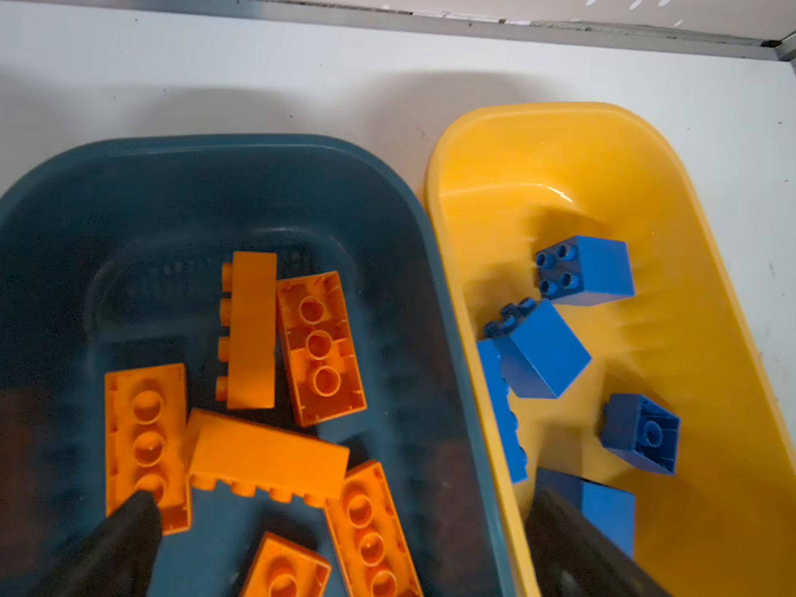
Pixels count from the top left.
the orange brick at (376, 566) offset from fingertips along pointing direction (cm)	4.7
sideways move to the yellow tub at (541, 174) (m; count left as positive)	-0.133
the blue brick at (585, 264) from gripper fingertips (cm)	20.1
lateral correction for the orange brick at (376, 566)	right
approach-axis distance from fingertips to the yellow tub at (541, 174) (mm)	196
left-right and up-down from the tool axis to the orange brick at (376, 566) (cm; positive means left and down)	(-1.8, 10.6)
